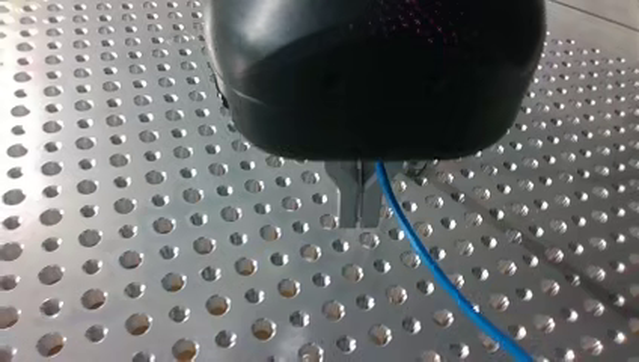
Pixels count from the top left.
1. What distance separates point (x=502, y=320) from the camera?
Approximately 7.5 in.
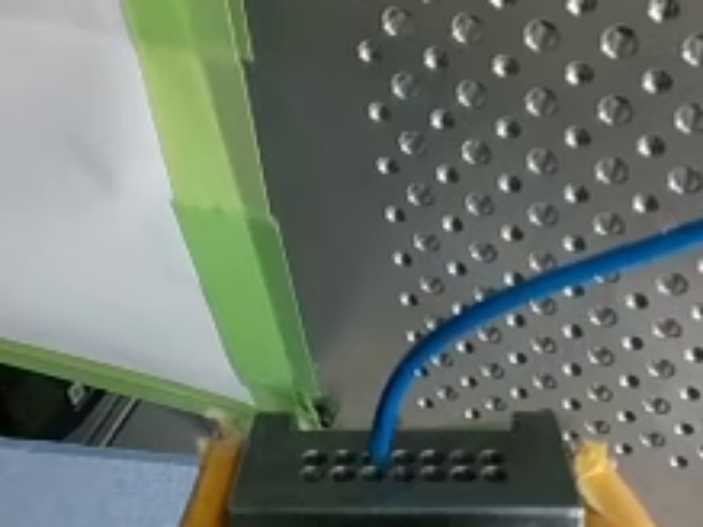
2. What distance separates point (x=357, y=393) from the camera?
Approximately 15.9 in.
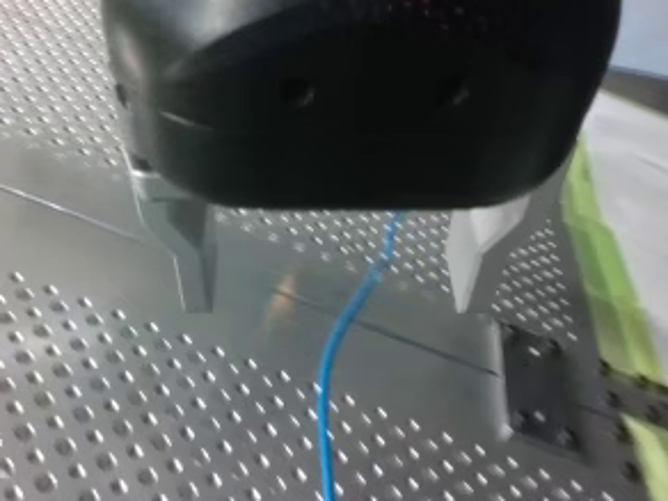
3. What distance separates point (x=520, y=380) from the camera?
Approximately 18.1 in.
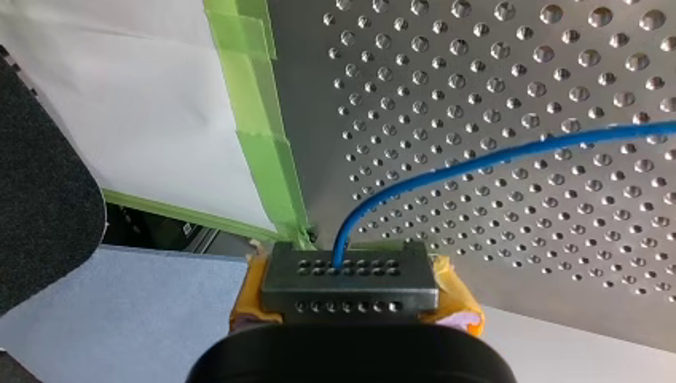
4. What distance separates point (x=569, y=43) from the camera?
Approximately 8.8 in.
